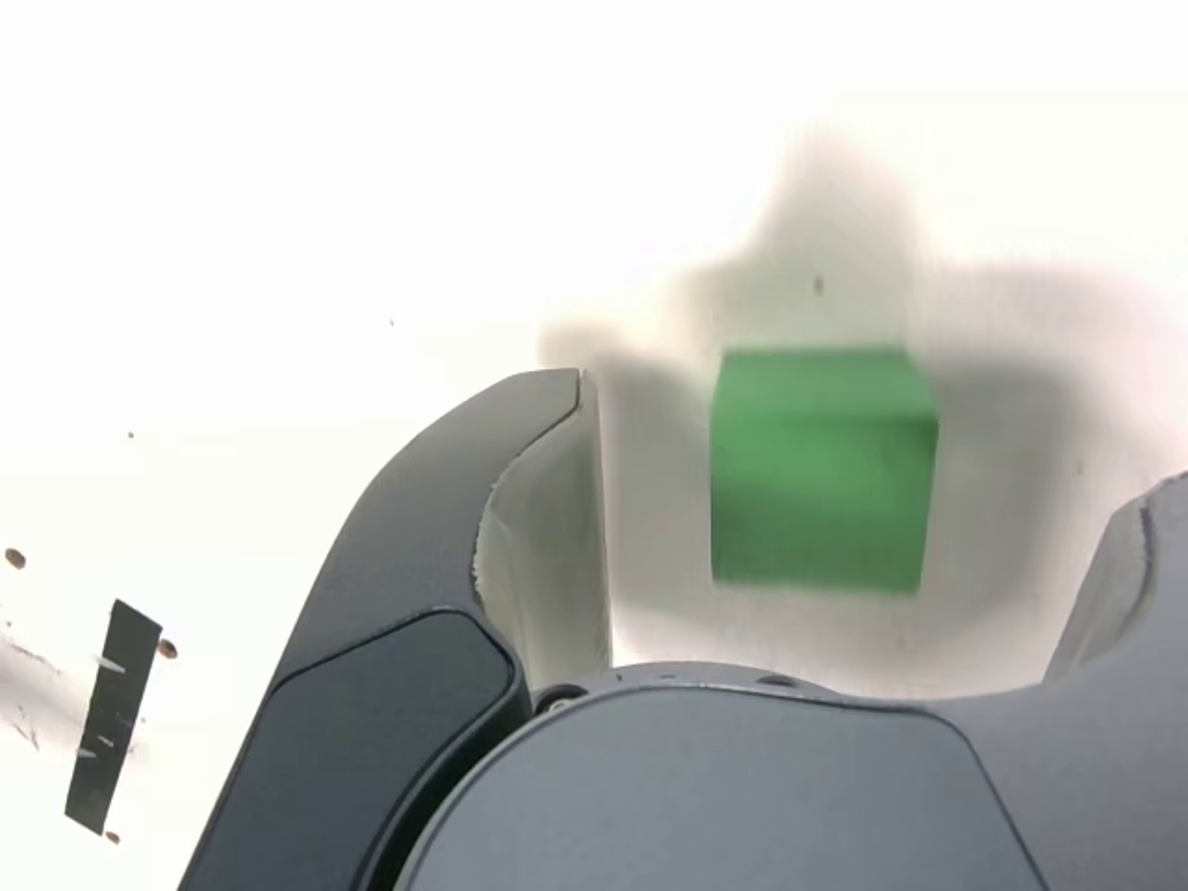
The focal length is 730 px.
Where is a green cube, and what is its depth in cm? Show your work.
Location: (823, 435)
Opposite edges: (711, 460), (932, 473)
Apparent size = sqrt((932 - 711)^2 + (473 - 460)^2) = 221 px
Physical size ≈ 3.8 cm
Depth = focal length * physical size / apparent size = 730 * 3.8 / 221 = 12.6 cm
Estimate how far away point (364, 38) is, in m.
0.161
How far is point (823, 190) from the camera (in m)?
0.151
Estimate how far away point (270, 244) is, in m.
0.187
